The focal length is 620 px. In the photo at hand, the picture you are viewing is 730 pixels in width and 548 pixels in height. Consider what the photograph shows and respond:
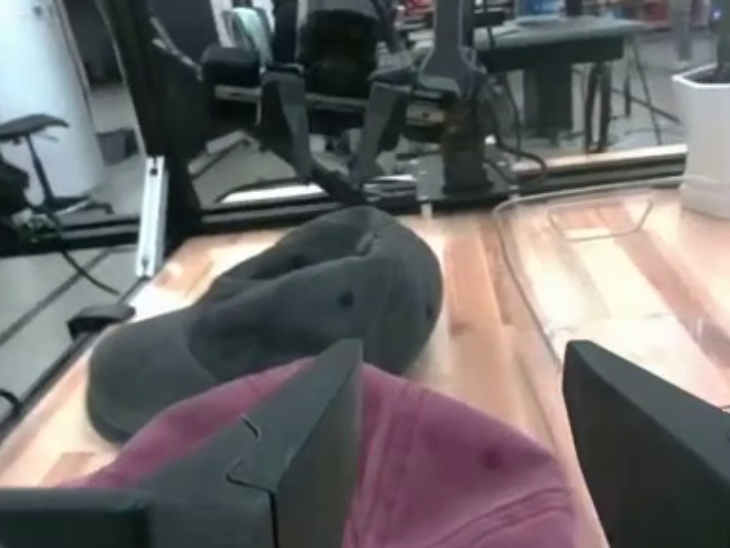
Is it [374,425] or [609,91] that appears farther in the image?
[609,91]

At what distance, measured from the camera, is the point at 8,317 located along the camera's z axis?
110.05 inches

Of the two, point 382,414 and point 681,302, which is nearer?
point 382,414

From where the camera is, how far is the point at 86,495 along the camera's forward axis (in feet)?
0.122

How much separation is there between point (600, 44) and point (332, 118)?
91.2 centimetres

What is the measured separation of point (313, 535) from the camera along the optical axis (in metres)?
0.074

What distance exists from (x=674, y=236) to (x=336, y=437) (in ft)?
1.936

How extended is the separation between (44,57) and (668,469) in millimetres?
4514

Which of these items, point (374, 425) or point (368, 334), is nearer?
point (374, 425)

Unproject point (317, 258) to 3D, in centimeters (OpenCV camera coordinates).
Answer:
(-3.1, -1.0, 41.4)

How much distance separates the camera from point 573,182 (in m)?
0.738

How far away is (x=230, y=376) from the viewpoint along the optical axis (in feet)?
1.265

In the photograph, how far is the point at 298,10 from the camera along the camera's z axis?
0.459m

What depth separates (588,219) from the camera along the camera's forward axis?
2.153 ft

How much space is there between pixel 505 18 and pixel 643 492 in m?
1.559

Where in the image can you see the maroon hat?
(423,482)

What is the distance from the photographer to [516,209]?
0.711 m

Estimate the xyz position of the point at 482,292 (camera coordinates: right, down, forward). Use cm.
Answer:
(10.5, 1.7, 54.1)
